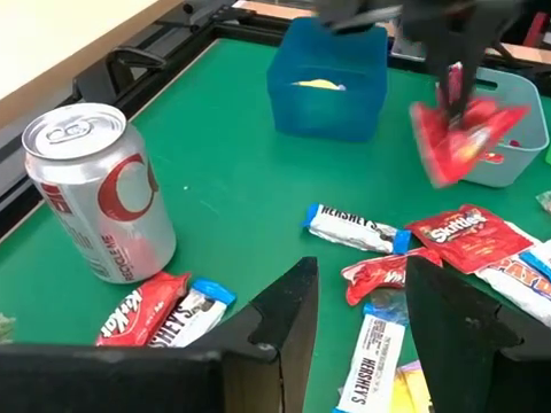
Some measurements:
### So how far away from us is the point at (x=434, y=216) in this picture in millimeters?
about 335 mm

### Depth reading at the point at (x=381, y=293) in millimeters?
about 280 mm

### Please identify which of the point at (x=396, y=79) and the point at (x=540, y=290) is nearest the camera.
the point at (x=540, y=290)

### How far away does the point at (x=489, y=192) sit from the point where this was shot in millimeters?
about 359 mm

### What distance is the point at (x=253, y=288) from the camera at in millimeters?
about 291 mm

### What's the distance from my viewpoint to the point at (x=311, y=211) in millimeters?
about 331 mm

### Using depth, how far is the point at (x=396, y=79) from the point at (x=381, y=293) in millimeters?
about 355 mm

